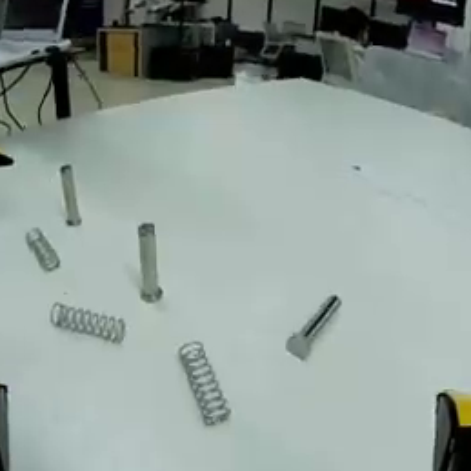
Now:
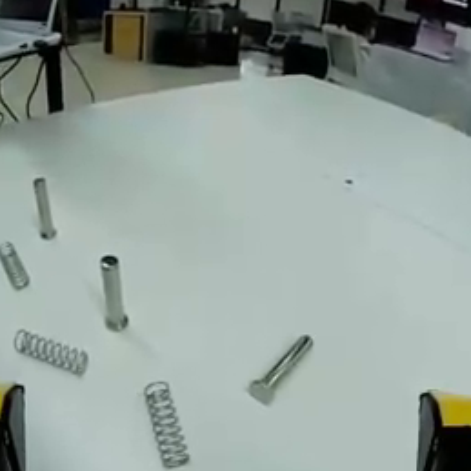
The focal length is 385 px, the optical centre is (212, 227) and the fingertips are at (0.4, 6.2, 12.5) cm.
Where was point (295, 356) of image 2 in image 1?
[327, 312]
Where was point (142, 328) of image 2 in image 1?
[176, 300]
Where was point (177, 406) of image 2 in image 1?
[212, 365]
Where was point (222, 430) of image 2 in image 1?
[259, 385]
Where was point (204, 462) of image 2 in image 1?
[242, 419]
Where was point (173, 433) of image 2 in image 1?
[212, 389]
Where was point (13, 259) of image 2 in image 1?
[42, 243]
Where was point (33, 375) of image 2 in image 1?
[69, 346]
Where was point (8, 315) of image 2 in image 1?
[40, 293]
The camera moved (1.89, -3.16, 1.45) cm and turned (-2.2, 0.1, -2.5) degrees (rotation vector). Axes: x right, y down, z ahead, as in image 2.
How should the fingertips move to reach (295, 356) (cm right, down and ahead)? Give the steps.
Match in image 1: (327, 312)
Lens distortion: small
Without the rotation = (327, 312) rotated by (2.2, -0.1, 2.5) degrees = (322, 301)
Disparity in y = 301 - 356 = -55 px
Pixels from centre = 301 - 227 = 74 px
Depth = (focal length × move down - pixels from centre × move ahead) / disparity = (385 × (-3.16) - 74 × 1.45) / (-55) = (-1216.6 - 107.3) / (-55) = -1323.9 / (-55) = 24.1 cm
Right of the camera ≈ 5.5 cm
Down from the camera ≈ 8.6 cm
From the fingertips = (right, down, depth) - fingertips = (5.5, 8.6, 24.1) - (0.4, 6.2, 12.5) = (5.1, 2.4, 11.6) cm
If I closed now, would that point be between the fingertips? no
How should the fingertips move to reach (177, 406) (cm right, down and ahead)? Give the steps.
Match in image 1: (212, 365)
Lens distortion: too large to triangulate
Estimated depth ≈ 21.3 cm
Right of the camera ≈ -2.1 cm
Down from the camera ≈ 10.8 cm
From the fingertips = (right, down, depth) - fingertips = (-2.1, 10.8, 21.3) - (0.4, 6.2, 12.5) = (-2.5, 4.6, 8.8) cm
If I closed now, would that point be between the fingertips? no
